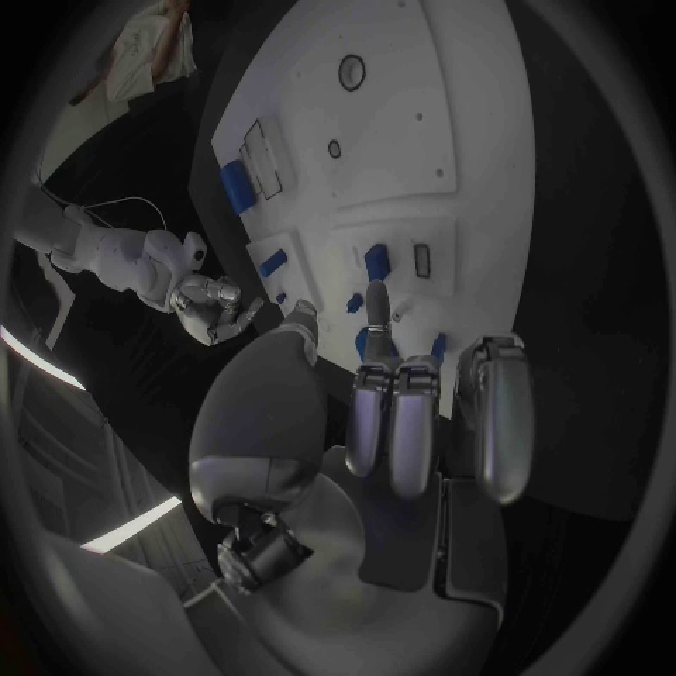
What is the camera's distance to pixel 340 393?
42.4cm

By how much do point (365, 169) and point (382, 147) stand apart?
0.80 inches

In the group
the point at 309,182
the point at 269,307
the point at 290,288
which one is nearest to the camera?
the point at 309,182

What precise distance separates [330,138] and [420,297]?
134 mm

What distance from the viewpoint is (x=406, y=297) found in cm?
17.6

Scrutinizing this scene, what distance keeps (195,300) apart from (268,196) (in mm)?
177

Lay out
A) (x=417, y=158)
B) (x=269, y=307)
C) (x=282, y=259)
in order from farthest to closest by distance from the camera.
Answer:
(x=269, y=307)
(x=282, y=259)
(x=417, y=158)

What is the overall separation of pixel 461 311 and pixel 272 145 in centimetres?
21.4

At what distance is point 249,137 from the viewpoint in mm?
144

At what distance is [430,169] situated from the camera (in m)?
0.10

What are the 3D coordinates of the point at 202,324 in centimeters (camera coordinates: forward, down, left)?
(25.1, -1.7, 21.6)

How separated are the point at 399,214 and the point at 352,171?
0.04m

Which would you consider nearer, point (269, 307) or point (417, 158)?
point (417, 158)

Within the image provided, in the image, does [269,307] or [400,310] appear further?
[269,307]

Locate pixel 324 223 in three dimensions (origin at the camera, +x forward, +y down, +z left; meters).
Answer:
(0.184, -0.095, 0.017)

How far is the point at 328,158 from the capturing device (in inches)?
5.12

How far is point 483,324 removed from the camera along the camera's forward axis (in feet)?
0.44

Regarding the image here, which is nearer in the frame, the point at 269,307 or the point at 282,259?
the point at 282,259

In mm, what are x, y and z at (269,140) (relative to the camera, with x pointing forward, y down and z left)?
(138, -152, 68)

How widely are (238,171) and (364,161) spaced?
0.601ft

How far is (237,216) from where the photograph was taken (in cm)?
29.9

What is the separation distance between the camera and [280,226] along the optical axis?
22.8cm

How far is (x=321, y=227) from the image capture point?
0.621 feet
